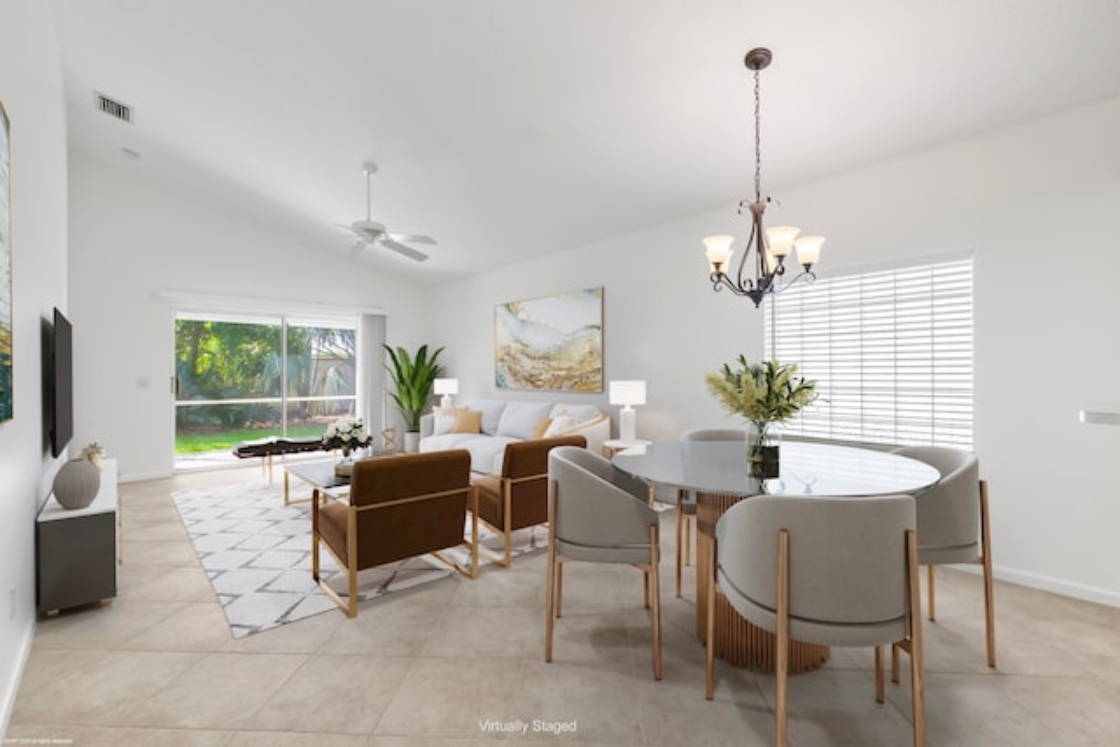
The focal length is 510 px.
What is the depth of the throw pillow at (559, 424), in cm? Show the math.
Endpoints: (542, 436), (575, 421)
Actual size ≈ 34.8 cm
Size in pixels = √((575 - 542)² + (436 - 421)²) = 36 px
Depth = focal length × actual size / size in pixels = 510 × 34.8 / 36 = 493.0 cm
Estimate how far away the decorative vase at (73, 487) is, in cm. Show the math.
Endpoints: (76, 457), (76, 510)
Actual size ≈ 27.2 cm
Size in pixels = 510 - 457 = 53 px
Depth = focal length × actual size / size in pixels = 510 × 27.2 / 53 = 261.7 cm
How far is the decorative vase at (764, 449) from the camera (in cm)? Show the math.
Endpoints: (763, 425), (763, 481)
Actual size ≈ 23.0 cm
Size in pixels = 481 - 425 = 56 px
Depth = focal length × actual size / size in pixels = 510 × 23.0 / 56 = 209.5 cm
